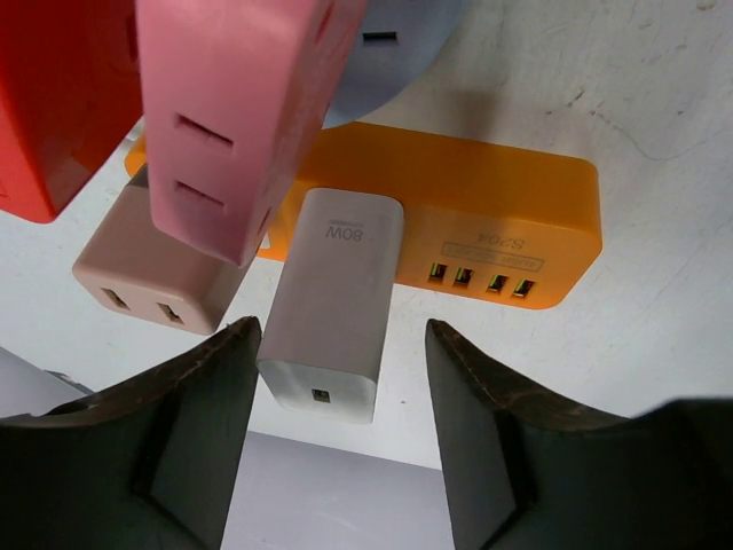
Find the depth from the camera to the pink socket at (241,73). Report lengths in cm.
4.6 cm.
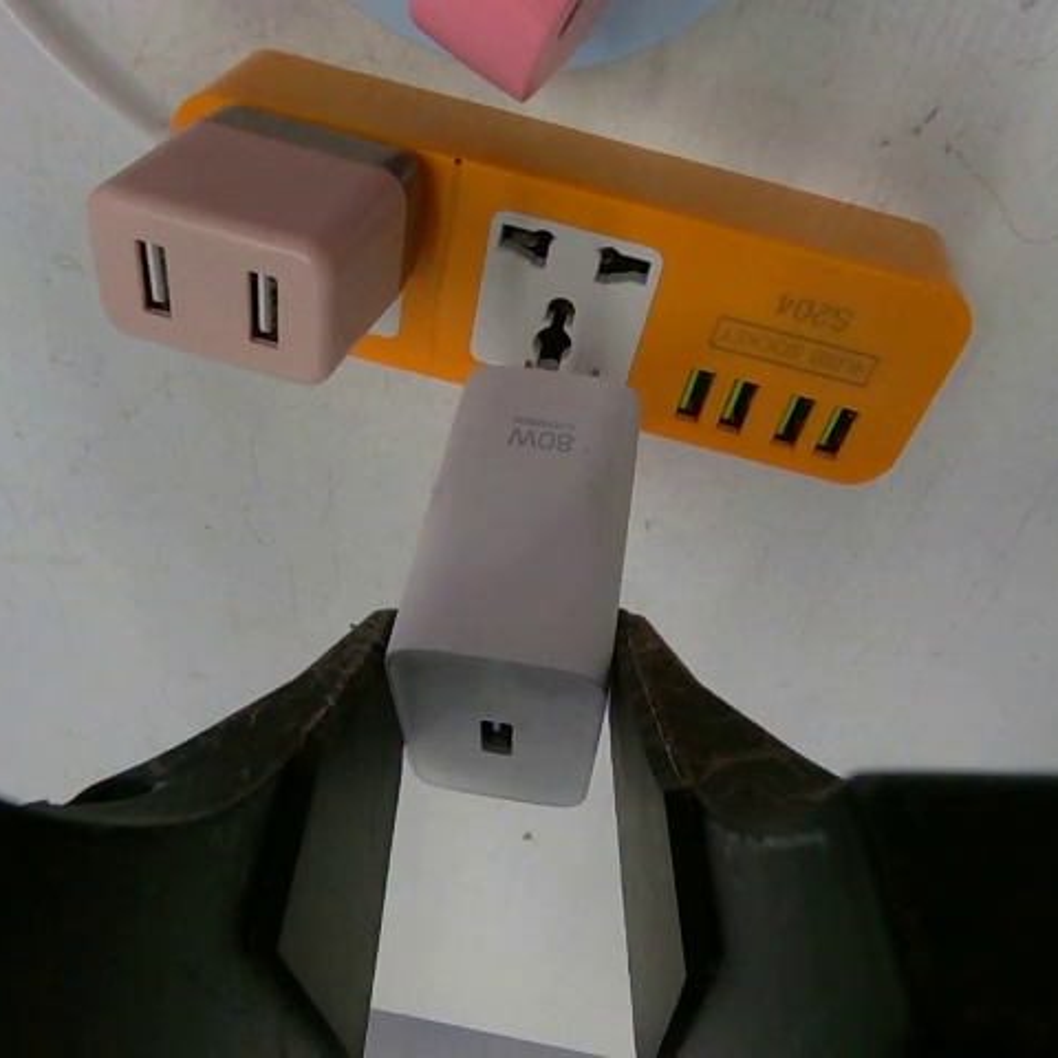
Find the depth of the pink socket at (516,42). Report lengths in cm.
9.6 cm.
